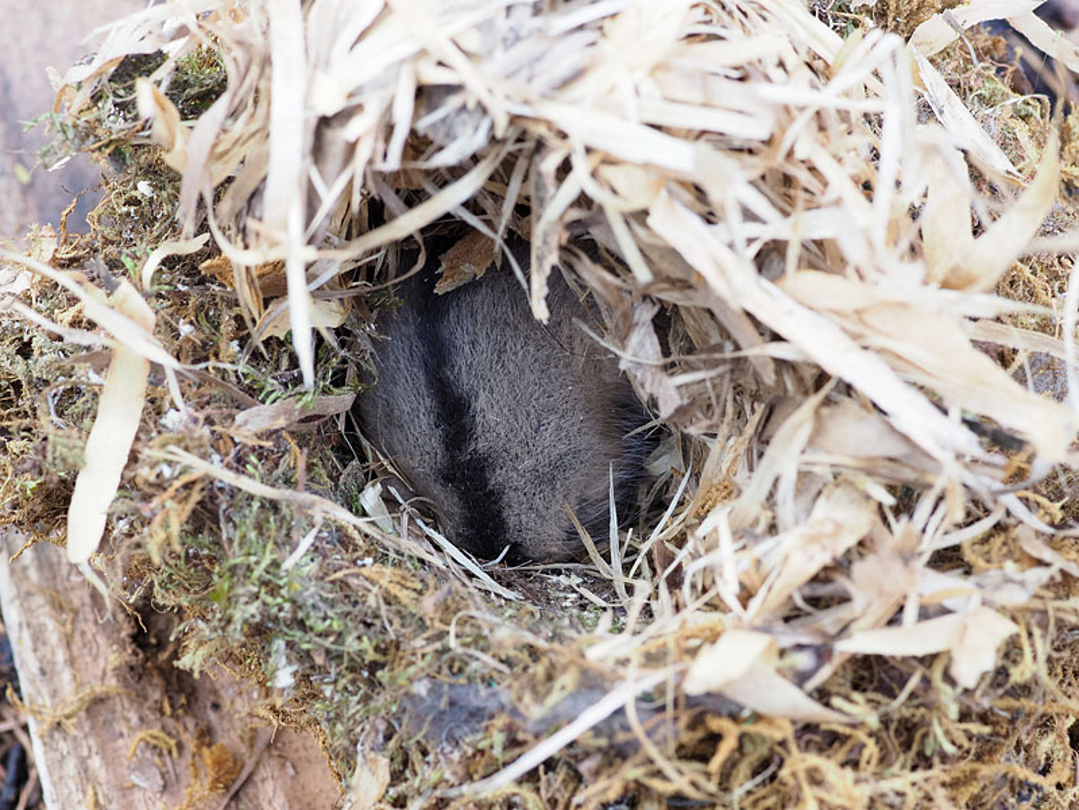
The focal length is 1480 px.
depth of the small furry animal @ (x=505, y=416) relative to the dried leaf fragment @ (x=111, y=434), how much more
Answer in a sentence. That's about 0.039 meters.
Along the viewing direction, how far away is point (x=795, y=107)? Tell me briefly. 0.174 meters from the camera.
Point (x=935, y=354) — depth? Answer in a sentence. I'd say 0.167 meters.
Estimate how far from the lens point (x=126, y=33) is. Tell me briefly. 0.187 meters from the camera.
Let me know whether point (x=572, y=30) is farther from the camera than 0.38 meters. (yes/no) no
